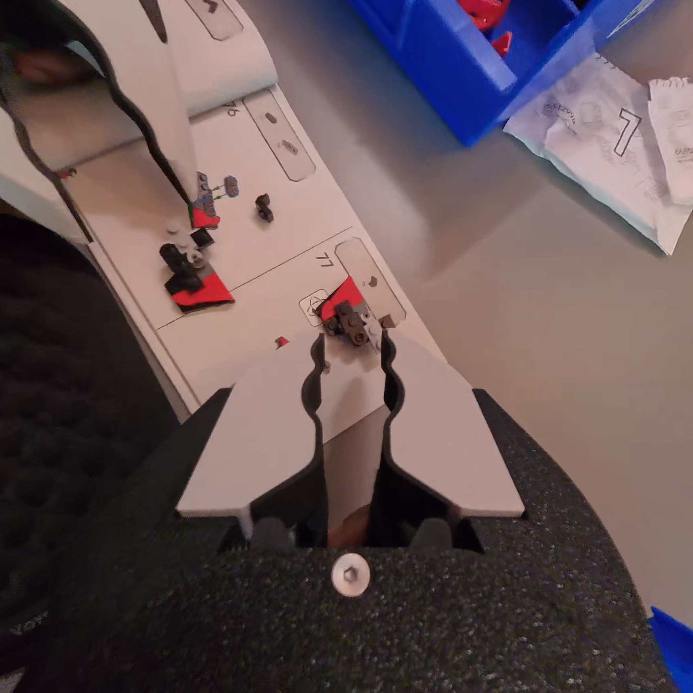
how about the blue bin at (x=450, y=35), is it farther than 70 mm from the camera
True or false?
True.
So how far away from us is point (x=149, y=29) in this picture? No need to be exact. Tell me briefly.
124 mm from the camera.
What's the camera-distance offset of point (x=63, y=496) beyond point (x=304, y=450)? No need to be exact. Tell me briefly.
About 57 mm.
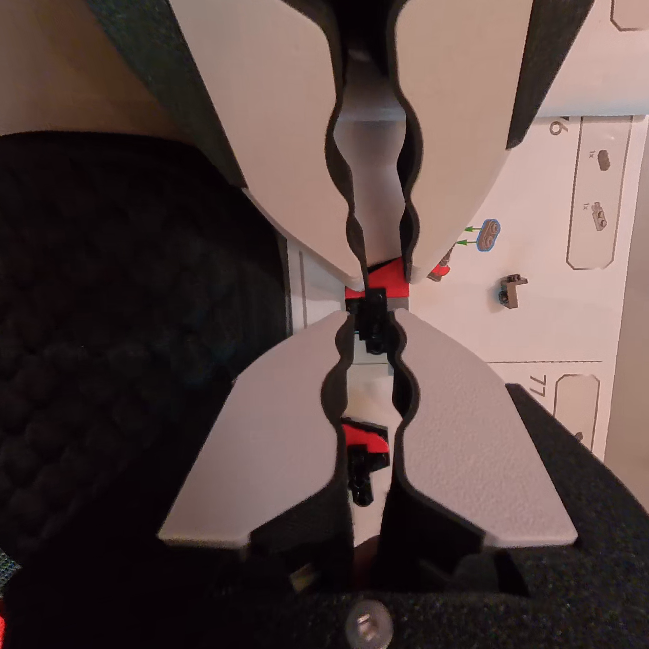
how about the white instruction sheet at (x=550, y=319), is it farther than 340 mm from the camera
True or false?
False.
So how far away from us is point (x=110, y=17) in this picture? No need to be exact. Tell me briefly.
81 mm from the camera.
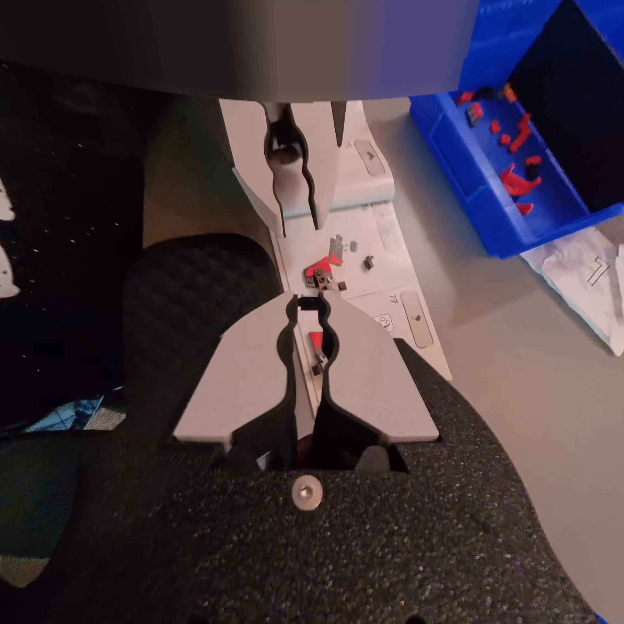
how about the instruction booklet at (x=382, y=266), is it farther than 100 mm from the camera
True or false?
True.
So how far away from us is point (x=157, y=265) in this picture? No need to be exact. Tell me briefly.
212 mm from the camera.
